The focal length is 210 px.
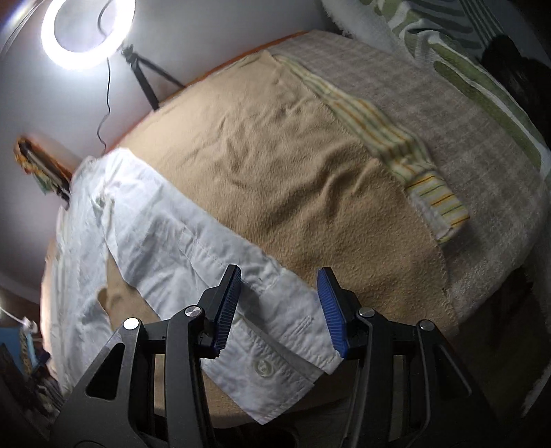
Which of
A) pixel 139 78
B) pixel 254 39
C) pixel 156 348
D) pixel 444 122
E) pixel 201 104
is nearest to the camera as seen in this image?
pixel 156 348

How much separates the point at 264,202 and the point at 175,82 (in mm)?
486

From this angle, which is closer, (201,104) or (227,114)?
(227,114)

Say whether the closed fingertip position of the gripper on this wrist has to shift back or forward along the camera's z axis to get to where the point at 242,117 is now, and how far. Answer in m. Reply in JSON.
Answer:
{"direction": "forward", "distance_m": 0.055}

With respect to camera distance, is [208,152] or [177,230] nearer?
[177,230]

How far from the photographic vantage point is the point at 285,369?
95 mm

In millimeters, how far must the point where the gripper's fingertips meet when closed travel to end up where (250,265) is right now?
19

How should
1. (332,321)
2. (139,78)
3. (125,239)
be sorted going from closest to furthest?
(332,321)
(125,239)
(139,78)

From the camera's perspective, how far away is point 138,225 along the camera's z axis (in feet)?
0.578

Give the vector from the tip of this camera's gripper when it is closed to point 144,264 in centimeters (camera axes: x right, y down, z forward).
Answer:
(-11.6, 0.3, 2.9)

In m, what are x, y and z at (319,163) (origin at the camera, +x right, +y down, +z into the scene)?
(0.029, -0.036, 0.131)

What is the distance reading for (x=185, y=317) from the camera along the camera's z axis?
6.9 centimetres

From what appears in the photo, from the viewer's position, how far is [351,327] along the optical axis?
69 millimetres

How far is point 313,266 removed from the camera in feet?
0.380

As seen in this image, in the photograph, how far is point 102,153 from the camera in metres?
0.446

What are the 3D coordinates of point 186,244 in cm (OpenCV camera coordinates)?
(-6.6, 1.8, 14.7)

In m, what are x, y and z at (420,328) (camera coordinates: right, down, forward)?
(0.056, 0.042, 0.058)

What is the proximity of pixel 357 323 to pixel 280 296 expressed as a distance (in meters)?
0.051

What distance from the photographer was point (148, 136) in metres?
0.266

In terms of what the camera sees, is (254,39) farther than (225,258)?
Yes

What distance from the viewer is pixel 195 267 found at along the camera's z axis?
5.36 inches

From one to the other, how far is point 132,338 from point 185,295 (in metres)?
0.082

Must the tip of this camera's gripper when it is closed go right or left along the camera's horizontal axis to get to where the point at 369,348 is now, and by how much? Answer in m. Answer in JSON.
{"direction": "right", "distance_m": 0.031}

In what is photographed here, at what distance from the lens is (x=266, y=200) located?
5.39 inches

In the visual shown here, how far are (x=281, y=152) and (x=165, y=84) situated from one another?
48.1cm

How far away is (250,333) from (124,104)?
0.600 meters

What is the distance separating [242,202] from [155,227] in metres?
0.088
